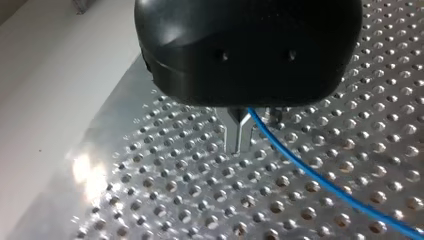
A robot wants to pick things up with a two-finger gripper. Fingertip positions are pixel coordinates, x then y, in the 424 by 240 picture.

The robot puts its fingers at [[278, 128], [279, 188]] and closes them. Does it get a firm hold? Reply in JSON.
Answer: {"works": true}

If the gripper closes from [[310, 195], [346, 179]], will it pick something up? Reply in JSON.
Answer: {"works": true}

